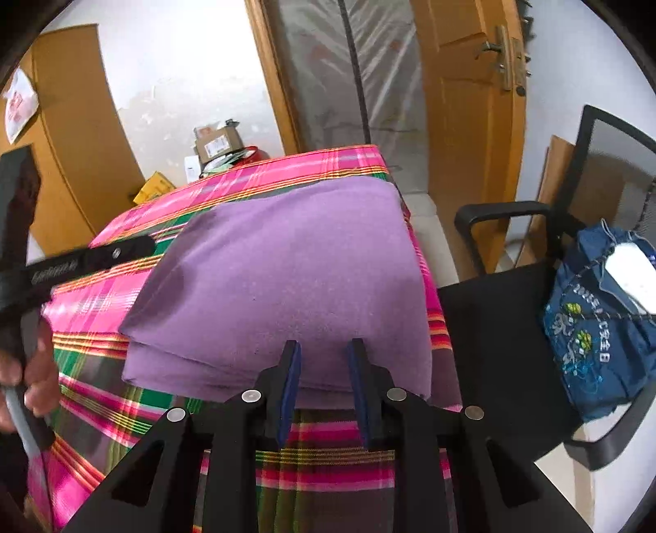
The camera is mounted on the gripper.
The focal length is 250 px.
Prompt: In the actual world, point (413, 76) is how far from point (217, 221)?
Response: 61.1in.

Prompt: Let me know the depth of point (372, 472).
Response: 3.8in.

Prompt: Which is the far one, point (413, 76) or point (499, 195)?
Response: Point (413, 76).

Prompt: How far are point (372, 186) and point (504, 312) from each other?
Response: 17.4in.

